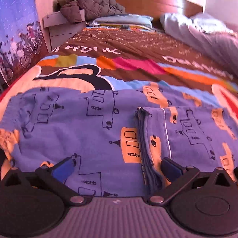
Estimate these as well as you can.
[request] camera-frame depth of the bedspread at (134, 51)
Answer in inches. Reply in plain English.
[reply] Seen from the camera, the bedspread at (134, 51) lies at a depth of 18.2in.
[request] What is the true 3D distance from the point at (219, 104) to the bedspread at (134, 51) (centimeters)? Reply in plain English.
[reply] Between the point at (219, 104) and the bedspread at (134, 51), the distance is 34.9cm.
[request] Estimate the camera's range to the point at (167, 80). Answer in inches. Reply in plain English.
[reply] From where the picture was taken, the point at (167, 80) is about 12.5in away.
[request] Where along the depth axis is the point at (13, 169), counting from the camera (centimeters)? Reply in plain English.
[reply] The point at (13, 169) has a depth from the camera of 7.2cm.
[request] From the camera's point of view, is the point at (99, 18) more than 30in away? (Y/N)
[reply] Y
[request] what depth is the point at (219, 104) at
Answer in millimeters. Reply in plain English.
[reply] The point at (219, 104) sits 273mm from the camera.
